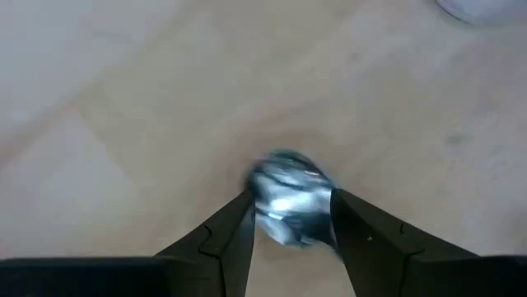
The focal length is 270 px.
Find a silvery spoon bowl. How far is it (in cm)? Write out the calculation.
Location: (290, 198)
Opposite edges: (289, 150), (293, 246)
Span in the image = √((293 − 289)² + (246 − 150)²) = 96 px
Physical span ≈ 4.4 cm
Depth = focal length × physical span / span in the image = 270 × 4.4 / 96 = 12.4 cm
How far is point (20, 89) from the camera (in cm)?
12.5
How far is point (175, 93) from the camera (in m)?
0.124
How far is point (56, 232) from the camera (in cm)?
12.9
